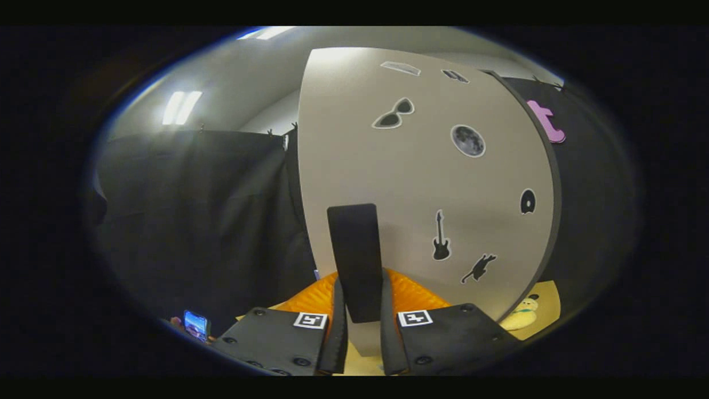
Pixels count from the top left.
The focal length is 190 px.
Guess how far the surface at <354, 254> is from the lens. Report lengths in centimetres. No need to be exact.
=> 12 centimeters
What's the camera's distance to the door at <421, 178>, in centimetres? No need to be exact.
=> 16 centimeters
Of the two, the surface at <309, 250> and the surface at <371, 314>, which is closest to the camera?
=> The surface at <371, 314>
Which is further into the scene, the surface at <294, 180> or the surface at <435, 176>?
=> The surface at <294, 180>
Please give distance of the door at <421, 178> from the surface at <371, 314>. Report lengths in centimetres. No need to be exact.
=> 14 centimeters
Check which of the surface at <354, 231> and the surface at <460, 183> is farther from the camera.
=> The surface at <460, 183>
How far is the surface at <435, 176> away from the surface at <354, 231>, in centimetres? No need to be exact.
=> 10 centimeters
